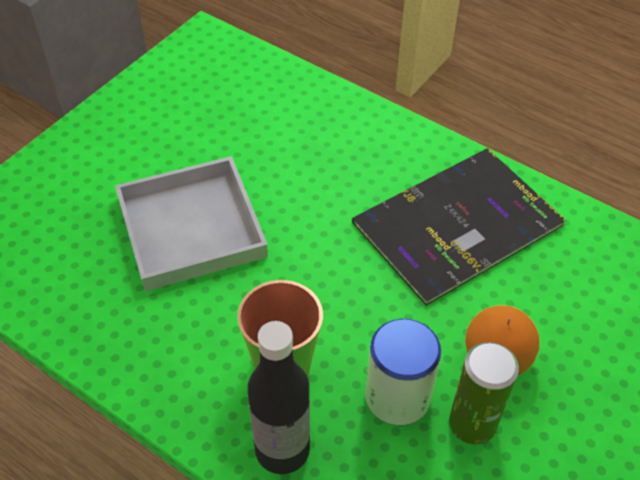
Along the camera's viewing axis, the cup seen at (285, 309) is 37.9 in out.
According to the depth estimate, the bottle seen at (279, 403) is 31.3 in from the camera.
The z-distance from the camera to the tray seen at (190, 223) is 44.1 in.
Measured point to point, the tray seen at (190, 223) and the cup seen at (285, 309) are 8.9 in apart.
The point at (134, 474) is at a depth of 73.9 in.
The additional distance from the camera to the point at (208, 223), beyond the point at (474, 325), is 6.4 in.
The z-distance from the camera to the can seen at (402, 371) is 34.0 in.
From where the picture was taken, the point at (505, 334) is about 36.8 in away.
